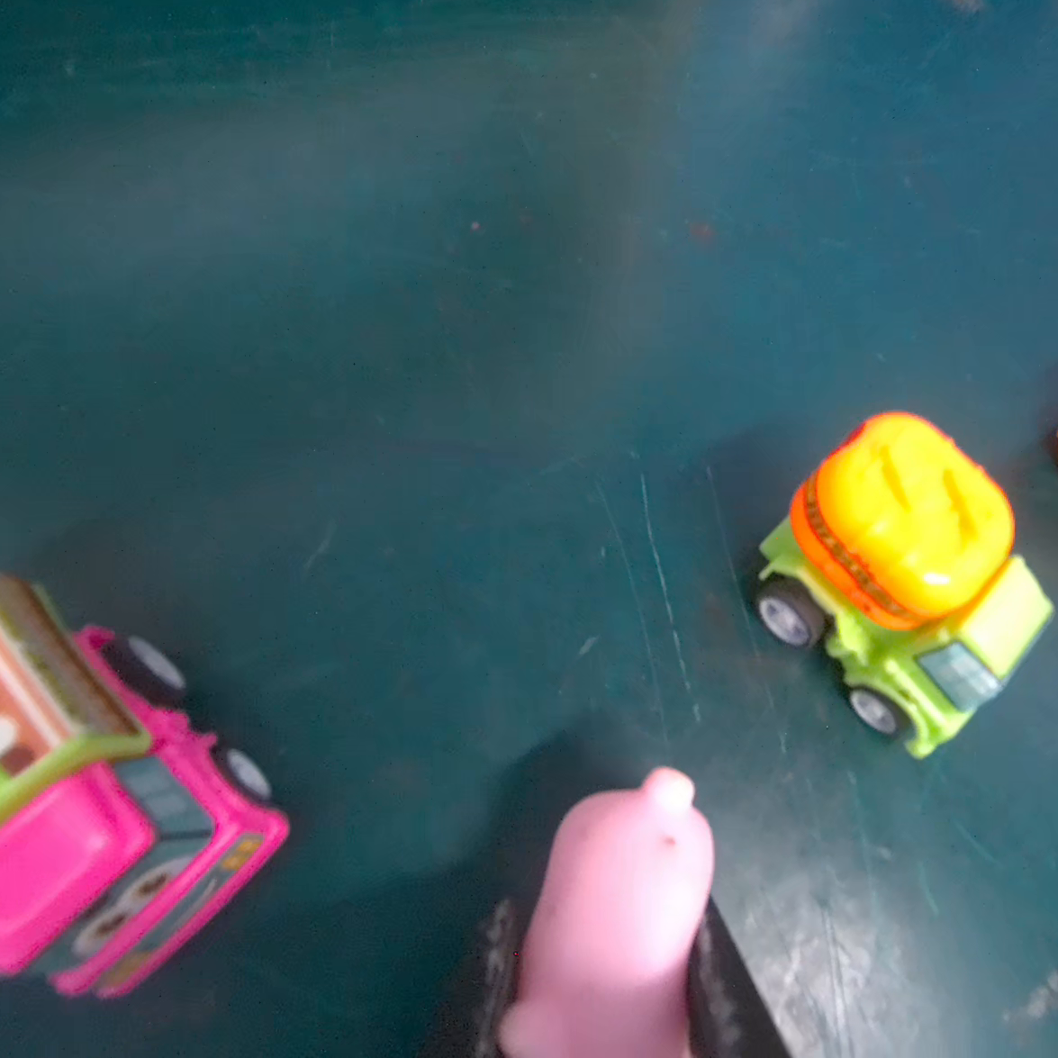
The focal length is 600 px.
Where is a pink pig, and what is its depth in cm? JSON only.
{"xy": [601, 992], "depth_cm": 7.3}
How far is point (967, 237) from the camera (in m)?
0.159
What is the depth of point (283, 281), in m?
0.126
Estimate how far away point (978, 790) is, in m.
0.116
